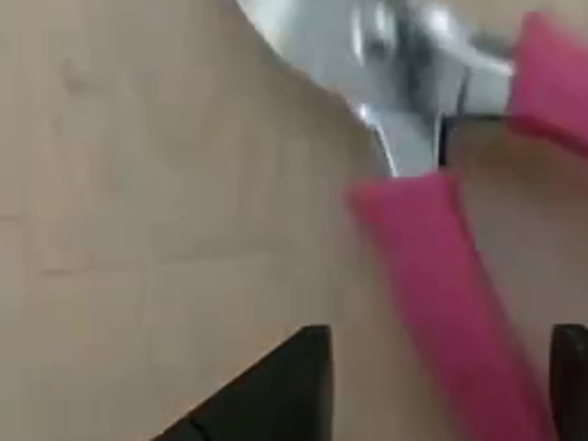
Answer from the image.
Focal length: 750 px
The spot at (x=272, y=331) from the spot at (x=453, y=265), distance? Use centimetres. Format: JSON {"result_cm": 3.9}
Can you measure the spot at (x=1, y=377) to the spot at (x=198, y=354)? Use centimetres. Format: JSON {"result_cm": 3.8}
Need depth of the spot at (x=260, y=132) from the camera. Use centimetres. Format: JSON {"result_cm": 14.3}
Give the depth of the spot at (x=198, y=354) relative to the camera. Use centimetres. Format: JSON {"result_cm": 13.9}
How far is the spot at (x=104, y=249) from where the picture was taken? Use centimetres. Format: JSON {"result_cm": 14.5}
